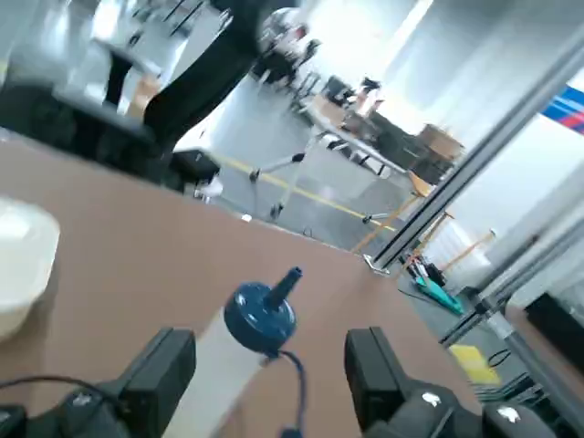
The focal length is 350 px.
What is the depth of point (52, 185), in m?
0.46
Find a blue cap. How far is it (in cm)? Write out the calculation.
Position in the image: (260, 318)
Endpoints: (225, 305), (294, 312)
Size in pixels = √((294 − 225)² + (312 − 305)²) = 69 px
Physical size ≈ 5.2 cm
Distance = focal length × physical size / size in pixels = 350 × 5.2 / 69 = 26.4 cm
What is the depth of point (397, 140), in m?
2.56
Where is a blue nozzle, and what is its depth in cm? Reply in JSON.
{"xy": [275, 298], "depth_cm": 25.5}
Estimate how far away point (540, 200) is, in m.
3.06
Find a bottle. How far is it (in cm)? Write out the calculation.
Position in the image: (246, 333)
Endpoints: (204, 331), (257, 372)
Size in pixels = √((257 − 204)² + (372 − 331)²) = 67 px
Physical size ≈ 5.0 cm
Distance = focal length × physical size / size in pixels = 350 × 5.0 / 67 = 26.1 cm
